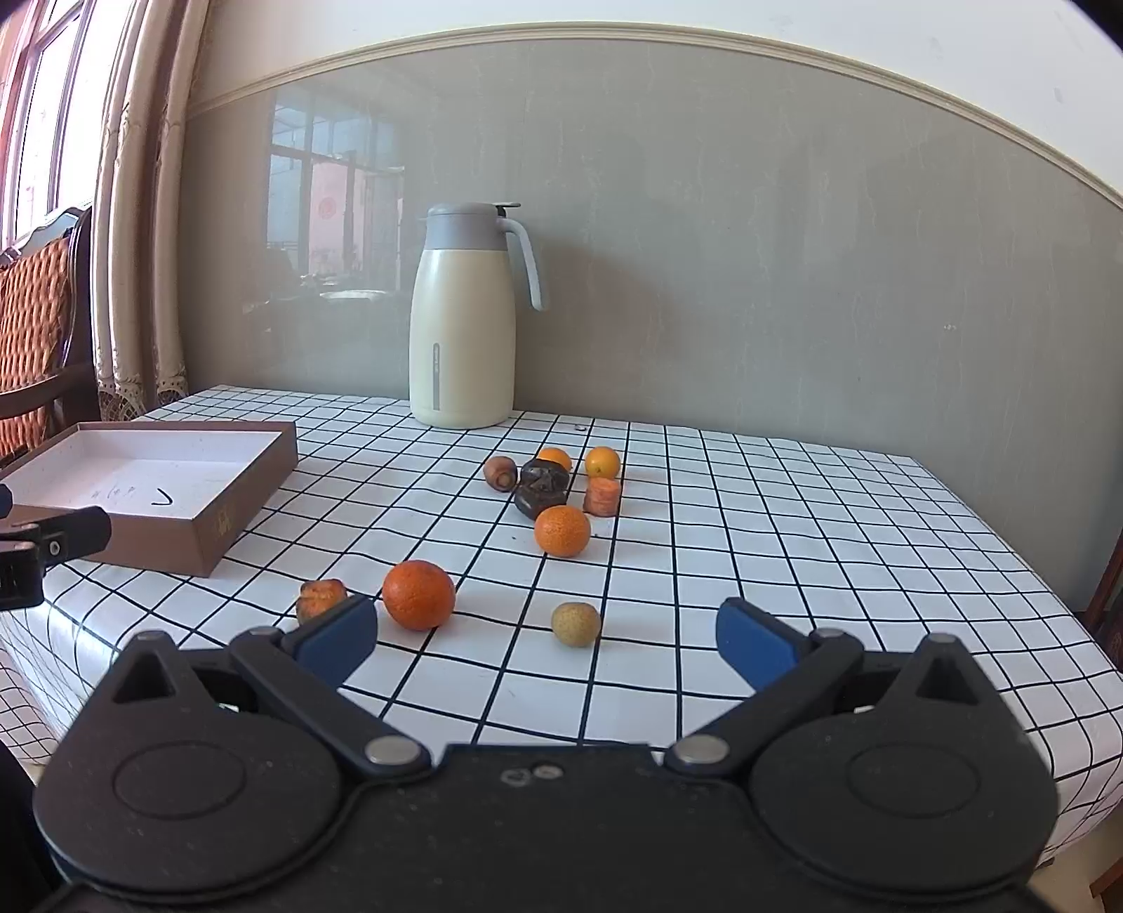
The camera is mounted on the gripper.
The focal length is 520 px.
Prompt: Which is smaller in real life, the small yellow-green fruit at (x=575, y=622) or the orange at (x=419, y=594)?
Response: the small yellow-green fruit

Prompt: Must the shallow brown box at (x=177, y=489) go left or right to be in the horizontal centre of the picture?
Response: right

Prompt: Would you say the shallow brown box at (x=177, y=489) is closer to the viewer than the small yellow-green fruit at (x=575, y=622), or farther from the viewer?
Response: farther

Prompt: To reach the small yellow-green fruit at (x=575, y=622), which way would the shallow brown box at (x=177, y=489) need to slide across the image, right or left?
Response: right

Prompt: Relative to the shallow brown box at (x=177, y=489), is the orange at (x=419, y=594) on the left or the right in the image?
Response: right

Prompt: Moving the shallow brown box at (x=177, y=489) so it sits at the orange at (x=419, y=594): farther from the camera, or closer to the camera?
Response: closer

